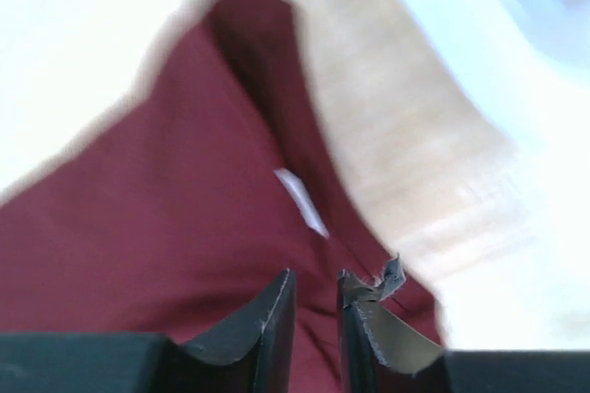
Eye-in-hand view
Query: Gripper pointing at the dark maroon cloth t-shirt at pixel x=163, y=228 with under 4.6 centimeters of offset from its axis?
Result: no
